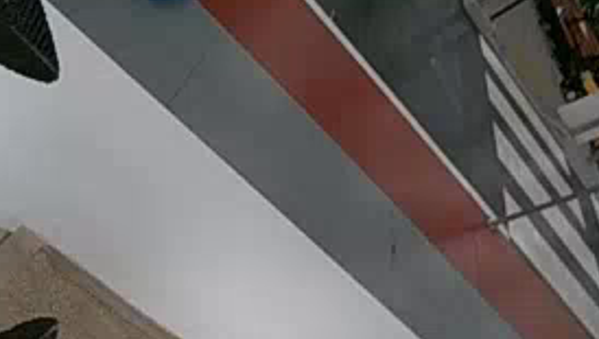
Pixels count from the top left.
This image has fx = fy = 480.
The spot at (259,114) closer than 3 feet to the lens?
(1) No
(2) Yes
1
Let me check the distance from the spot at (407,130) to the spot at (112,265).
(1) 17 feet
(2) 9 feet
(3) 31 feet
2
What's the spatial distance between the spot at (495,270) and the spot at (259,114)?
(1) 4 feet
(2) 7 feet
2
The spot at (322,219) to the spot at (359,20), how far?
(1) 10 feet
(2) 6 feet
2
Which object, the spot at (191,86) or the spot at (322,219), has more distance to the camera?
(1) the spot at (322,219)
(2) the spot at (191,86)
1
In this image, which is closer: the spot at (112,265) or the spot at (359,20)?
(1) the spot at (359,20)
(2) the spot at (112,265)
2
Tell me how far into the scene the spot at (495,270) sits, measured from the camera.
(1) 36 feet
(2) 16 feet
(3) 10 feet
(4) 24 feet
3
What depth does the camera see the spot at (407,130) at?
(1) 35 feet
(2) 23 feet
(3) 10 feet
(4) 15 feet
3
